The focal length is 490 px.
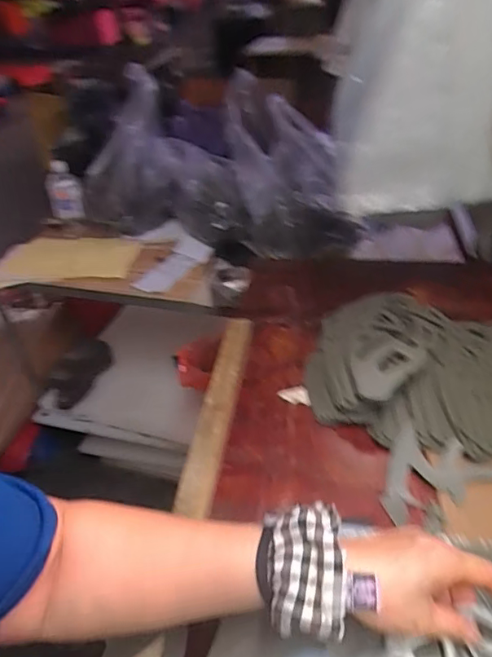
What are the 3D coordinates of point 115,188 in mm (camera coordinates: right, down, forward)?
(-367, -392, 1386)

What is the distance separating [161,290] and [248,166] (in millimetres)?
378

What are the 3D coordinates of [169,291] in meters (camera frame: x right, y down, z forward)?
(-0.184, -0.088, 1.178)

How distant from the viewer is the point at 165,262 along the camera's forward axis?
4.327 feet

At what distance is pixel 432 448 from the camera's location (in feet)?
1.78

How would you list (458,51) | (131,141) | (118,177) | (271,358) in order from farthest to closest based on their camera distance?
(118,177) → (131,141) → (271,358) → (458,51)

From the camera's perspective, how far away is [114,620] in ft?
1.10

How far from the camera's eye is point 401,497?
509mm

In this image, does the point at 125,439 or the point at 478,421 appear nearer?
the point at 478,421

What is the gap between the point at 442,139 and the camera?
1.790 feet

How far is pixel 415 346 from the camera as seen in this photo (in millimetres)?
605

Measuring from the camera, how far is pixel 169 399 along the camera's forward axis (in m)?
1.51

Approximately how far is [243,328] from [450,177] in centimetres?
32.8

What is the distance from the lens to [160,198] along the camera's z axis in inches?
53.75

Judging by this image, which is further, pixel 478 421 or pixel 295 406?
pixel 295 406

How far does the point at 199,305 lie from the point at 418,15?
769 mm

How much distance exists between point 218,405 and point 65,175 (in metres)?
0.91

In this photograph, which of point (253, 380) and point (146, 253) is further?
point (146, 253)

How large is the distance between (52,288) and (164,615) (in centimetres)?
106.1

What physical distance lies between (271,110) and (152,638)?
3.474 feet

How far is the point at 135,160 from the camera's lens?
1.29 metres

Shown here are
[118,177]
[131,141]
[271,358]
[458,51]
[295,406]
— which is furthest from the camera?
[118,177]

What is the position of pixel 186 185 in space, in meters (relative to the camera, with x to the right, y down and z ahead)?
(-0.164, -0.391, 1.350)
